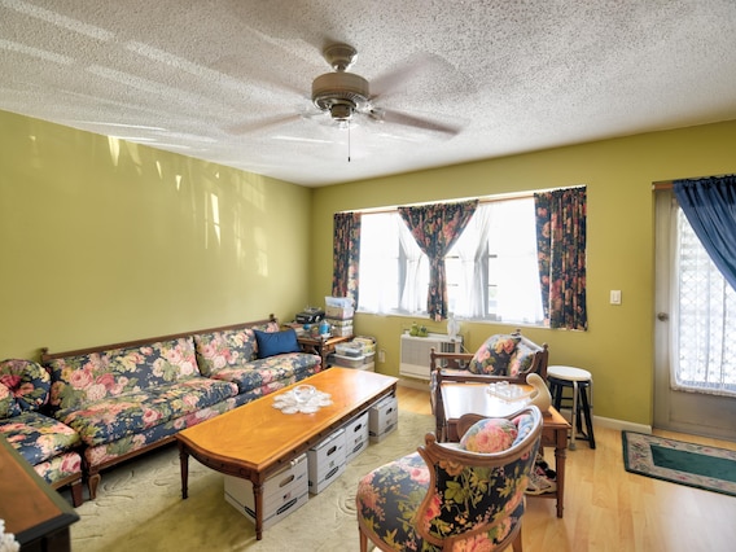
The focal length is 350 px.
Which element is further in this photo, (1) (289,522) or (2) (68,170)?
(2) (68,170)

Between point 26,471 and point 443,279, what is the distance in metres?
3.72

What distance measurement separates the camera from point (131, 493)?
234cm

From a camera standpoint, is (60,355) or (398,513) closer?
(398,513)

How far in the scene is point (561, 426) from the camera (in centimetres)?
210

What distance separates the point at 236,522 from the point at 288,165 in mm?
3338

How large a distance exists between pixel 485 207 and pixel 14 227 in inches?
167

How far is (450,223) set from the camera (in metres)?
4.18

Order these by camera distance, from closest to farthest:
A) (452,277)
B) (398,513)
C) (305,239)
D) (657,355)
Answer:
(398,513), (657,355), (452,277), (305,239)

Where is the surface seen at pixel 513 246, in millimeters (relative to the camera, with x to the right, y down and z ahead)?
(1593, -320, 3887)

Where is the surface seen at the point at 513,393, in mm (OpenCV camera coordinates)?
(1020, 821, 2491)

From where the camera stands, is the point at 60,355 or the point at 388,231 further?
the point at 388,231

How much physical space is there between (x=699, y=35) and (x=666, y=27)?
0.22 metres

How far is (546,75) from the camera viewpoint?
211 centimetres

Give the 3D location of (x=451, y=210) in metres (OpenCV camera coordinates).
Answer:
(0.98, -0.77, 4.18)

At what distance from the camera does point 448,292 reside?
4.27 metres

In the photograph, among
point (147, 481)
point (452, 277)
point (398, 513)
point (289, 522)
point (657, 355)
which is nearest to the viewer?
point (398, 513)

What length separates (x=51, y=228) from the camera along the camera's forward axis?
2.82 metres

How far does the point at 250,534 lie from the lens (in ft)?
6.48

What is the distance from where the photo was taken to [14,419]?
2.34m

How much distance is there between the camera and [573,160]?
134 inches

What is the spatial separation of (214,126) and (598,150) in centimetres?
339

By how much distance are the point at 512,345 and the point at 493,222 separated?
5.16 ft
